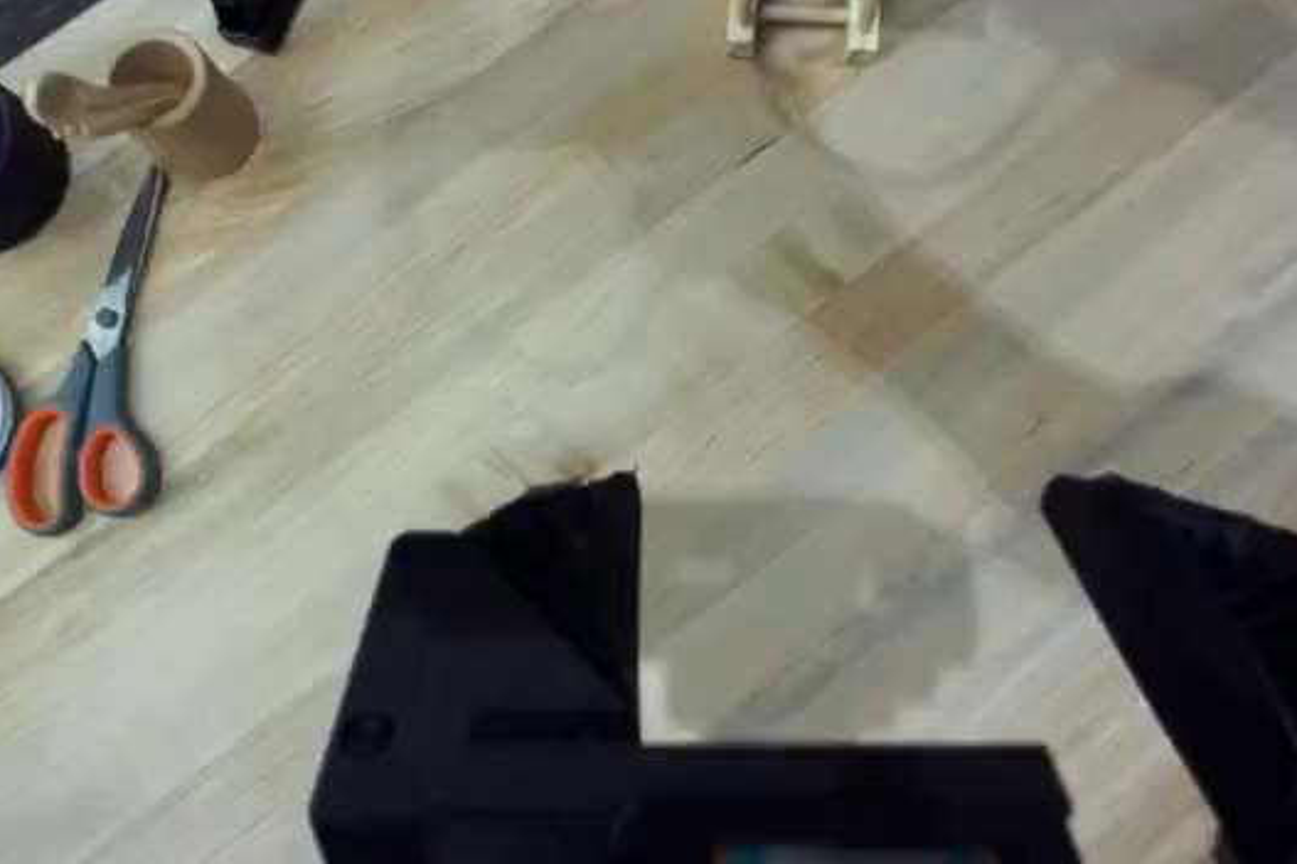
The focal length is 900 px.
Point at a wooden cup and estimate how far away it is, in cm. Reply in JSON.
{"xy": [200, 136], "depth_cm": 47.6}
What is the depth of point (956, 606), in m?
0.46
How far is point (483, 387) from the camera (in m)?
0.49
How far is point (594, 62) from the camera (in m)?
0.52
